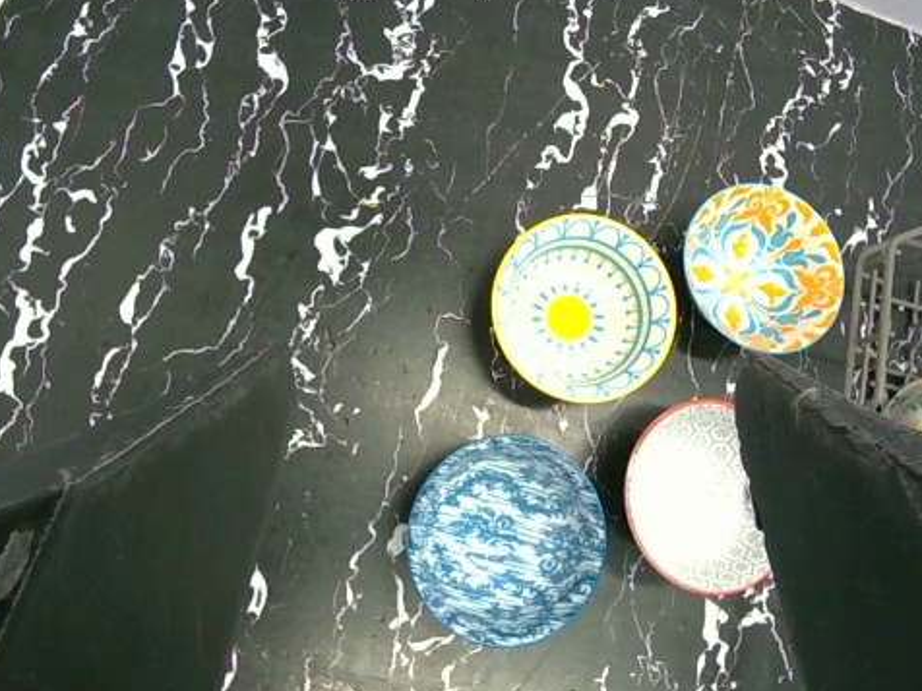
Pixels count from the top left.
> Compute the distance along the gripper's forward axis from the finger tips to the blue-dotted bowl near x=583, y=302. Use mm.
243 mm along the approach axis.
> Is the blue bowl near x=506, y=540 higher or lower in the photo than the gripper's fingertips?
The blue bowl near x=506, y=540 is lower in the photo.
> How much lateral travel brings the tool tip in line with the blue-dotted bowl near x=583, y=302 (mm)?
44 mm right, more or less.
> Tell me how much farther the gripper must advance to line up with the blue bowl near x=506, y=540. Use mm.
It's 98 mm.
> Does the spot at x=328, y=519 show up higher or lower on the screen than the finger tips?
The spot at x=328, y=519 is lower in the photo.
